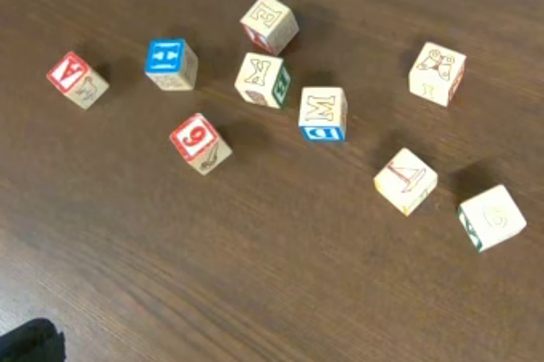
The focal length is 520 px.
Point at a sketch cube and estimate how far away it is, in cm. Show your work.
Position in the image: (436, 72)
Edges: (424, 98), (448, 50)
Apparent size = √((448 − 424)² + (98 − 50)²) = 54 px
Physical size ≈ 3.8 cm
Depth = focal length × physical size ÷ apparent size = 520 × 3.8 ÷ 54 = 36.6 cm
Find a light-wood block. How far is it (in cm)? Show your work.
Position in the image: (78, 82)
Edges: (59, 63), (95, 99)
Apparent size = √((95 − 59)² + (99 − 63)²) = 51 px
Physical size ≈ 4.0 cm
Depth = focal length × physical size ÷ apparent size = 520 × 4.0 ÷ 51 = 40.8 cm
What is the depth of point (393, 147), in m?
0.386
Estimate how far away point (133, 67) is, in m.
0.454
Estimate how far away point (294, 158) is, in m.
0.398
